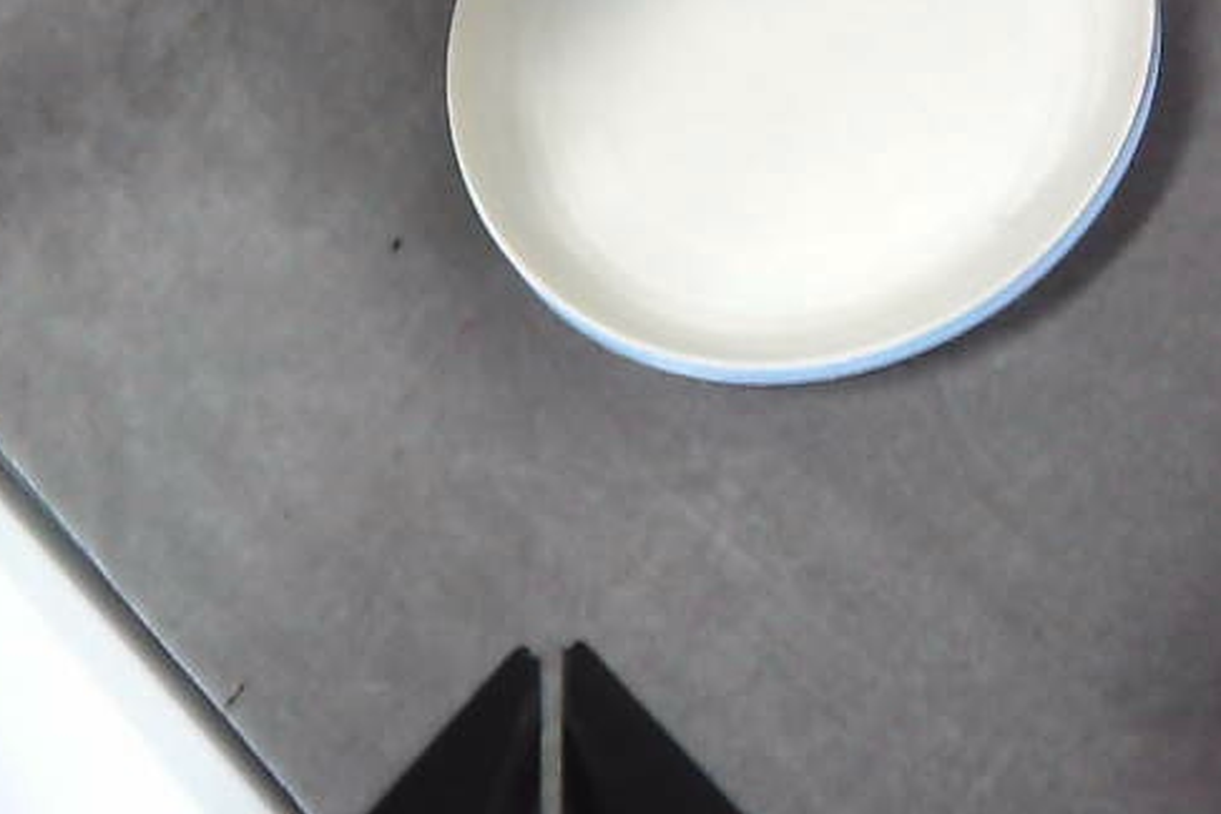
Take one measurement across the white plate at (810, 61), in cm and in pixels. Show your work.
Real size ≈ 20.2 cm
Edges: (448, 99), (1154, 99)
Size in pixels = 1154 - 448 = 706 px
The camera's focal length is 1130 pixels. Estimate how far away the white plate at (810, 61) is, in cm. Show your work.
Depth = focal length * real size / size in pixels = 1130 * 20.2 / 706 = 32.3 cm
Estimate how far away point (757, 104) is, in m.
0.355
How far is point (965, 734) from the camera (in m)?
0.293
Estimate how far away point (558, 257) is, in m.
0.352
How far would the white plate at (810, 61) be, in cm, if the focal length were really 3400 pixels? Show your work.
Depth = focal length * real size / size in pixels = 3400 * 20.2 / 706 = 97.3 cm
